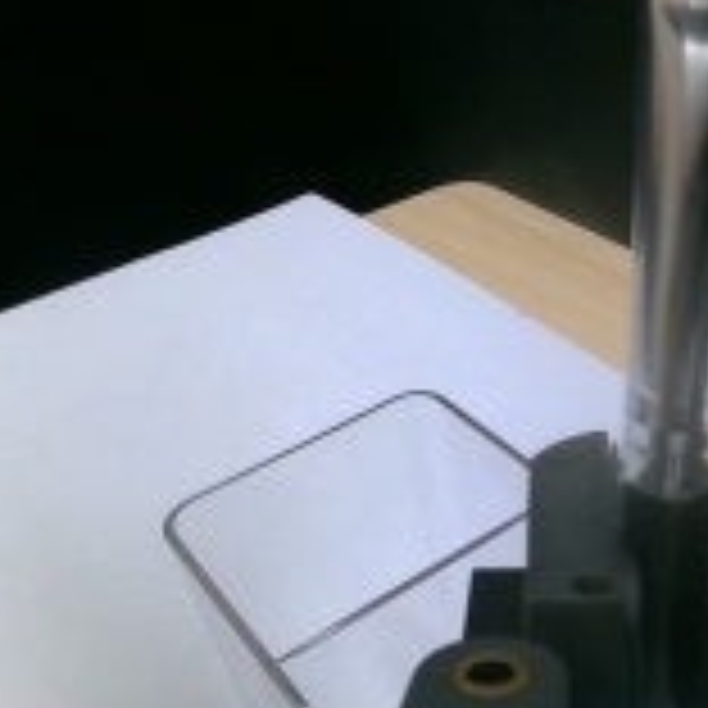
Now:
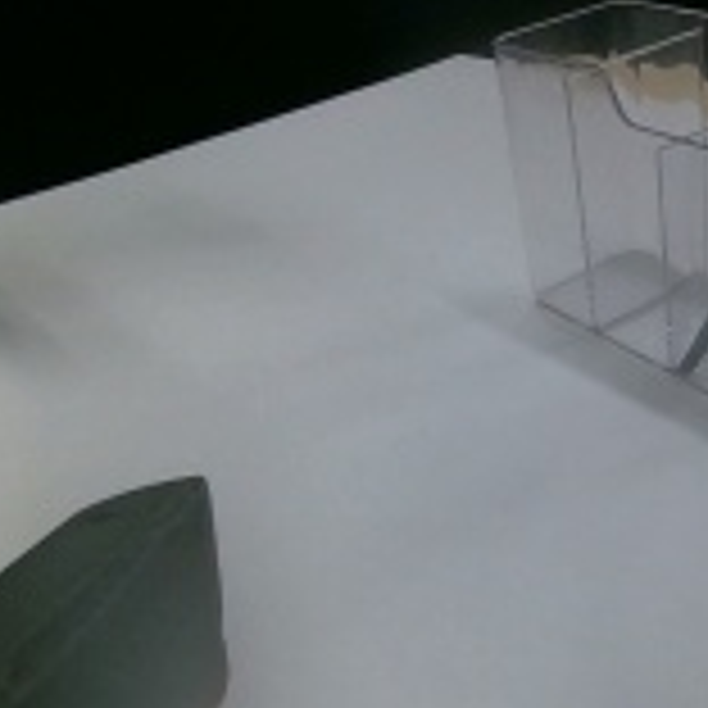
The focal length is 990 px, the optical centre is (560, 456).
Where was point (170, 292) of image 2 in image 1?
out of view
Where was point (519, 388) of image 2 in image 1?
out of view
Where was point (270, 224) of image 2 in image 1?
out of view
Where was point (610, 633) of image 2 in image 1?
out of view
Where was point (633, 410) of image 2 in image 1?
out of view
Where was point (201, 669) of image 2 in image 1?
on the gripper
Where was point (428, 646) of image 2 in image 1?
out of view
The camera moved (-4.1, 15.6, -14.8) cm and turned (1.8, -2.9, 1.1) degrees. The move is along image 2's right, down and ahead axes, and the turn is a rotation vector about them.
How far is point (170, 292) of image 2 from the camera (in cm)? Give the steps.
Same point in image 1: out of view, so can't triangulate
Estimated depth ≈ 44.2 cm
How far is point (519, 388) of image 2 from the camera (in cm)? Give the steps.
Same point in image 1: out of view, so can't triangulate
Estimated depth ≈ 34.2 cm
